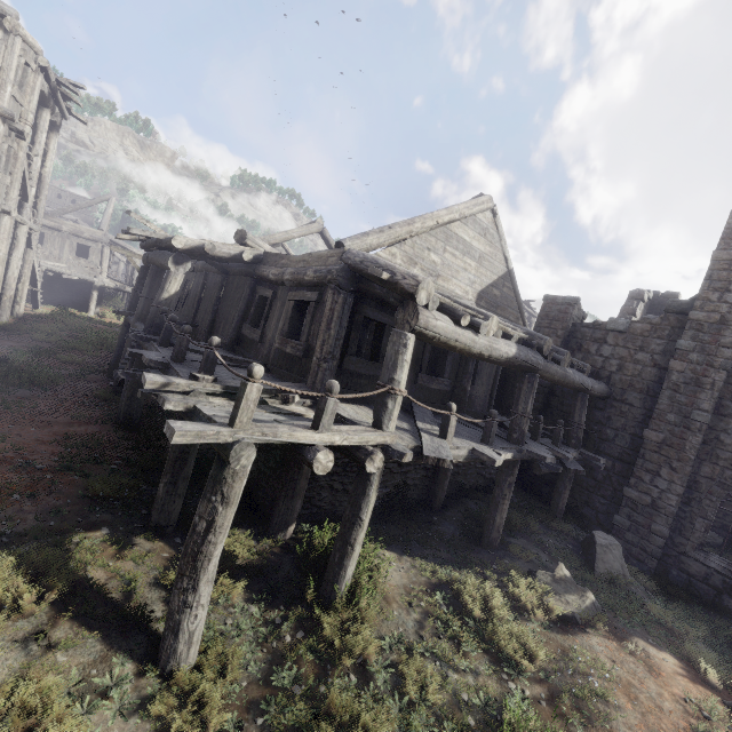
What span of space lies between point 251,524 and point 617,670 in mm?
6768

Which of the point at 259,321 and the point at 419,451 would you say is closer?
the point at 419,451

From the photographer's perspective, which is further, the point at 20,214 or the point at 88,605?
the point at 20,214

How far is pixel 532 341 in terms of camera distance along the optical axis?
28.8 ft

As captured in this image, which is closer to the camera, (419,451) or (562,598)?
(419,451)

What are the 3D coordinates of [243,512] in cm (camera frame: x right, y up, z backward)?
(-260, -311, -775)

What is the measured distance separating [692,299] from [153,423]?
17.1m

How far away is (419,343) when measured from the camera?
9.40m

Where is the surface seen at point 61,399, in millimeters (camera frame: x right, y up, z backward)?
(-8543, -946, -10258)

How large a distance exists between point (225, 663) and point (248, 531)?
2515mm

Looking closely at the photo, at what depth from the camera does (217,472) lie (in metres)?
4.33

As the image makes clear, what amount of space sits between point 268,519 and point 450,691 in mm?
4316

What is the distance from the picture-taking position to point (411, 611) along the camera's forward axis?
632 centimetres

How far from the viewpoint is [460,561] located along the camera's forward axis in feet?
26.5

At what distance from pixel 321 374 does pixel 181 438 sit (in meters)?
3.70

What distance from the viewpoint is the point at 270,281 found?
33.2 ft

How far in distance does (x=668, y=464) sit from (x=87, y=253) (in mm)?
41812

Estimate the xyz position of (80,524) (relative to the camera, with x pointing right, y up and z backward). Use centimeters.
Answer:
(-431, -239, -553)

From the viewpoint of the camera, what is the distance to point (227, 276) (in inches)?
499

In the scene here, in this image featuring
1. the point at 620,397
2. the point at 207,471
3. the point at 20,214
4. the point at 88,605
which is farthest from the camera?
the point at 20,214

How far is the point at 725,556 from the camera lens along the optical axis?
607 inches

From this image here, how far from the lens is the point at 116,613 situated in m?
4.63

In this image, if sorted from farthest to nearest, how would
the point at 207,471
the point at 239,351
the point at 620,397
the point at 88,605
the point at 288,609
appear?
the point at 620,397 → the point at 239,351 → the point at 207,471 → the point at 288,609 → the point at 88,605
